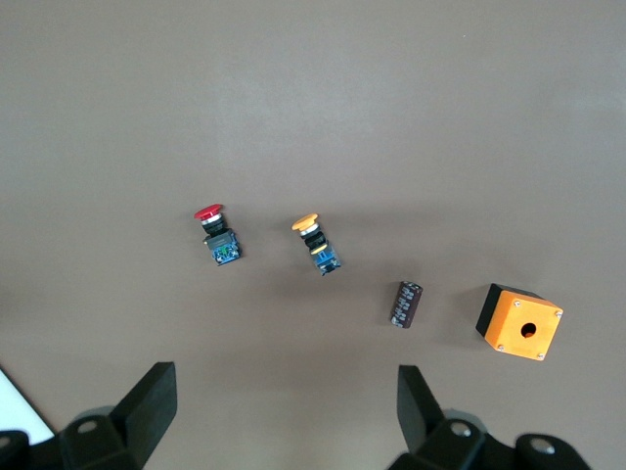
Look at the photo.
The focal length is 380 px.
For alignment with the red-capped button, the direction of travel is left.
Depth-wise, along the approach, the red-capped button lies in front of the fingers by 344 mm.
